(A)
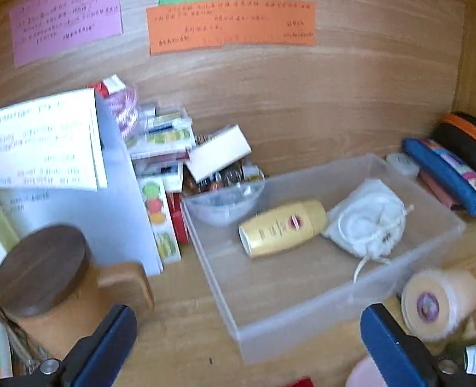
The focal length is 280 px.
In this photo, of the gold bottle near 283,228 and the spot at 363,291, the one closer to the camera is the spot at 363,291.
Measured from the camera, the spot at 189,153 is 12 inches away.
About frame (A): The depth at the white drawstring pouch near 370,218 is 12 inches.
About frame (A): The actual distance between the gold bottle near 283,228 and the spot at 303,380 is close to 6 inches.
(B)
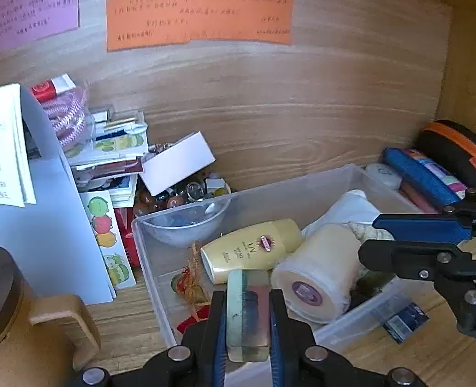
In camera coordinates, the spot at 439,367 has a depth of 7 inches.
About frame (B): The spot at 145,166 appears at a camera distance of 10 inches.
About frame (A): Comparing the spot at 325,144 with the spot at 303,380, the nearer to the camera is the spot at 303,380.
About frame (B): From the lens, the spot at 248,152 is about 14 inches away.
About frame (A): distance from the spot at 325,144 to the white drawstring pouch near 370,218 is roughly 7 inches
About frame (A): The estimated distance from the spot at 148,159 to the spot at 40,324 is 7 inches.
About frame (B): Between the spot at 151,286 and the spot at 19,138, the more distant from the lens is the spot at 151,286.
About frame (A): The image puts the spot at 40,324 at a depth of 6 inches.
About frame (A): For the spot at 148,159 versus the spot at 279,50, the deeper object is the spot at 279,50.
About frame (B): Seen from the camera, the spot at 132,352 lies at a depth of 8 inches.
